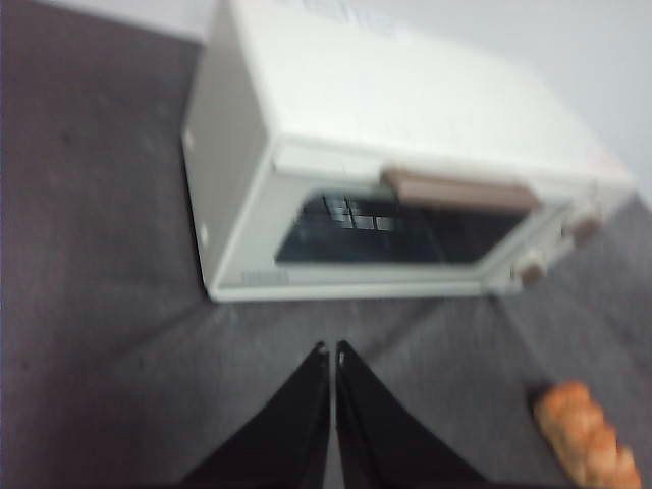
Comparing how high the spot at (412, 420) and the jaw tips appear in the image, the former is lower.
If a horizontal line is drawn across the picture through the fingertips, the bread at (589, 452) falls below it.
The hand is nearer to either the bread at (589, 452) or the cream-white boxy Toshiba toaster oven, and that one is the cream-white boxy Toshiba toaster oven.
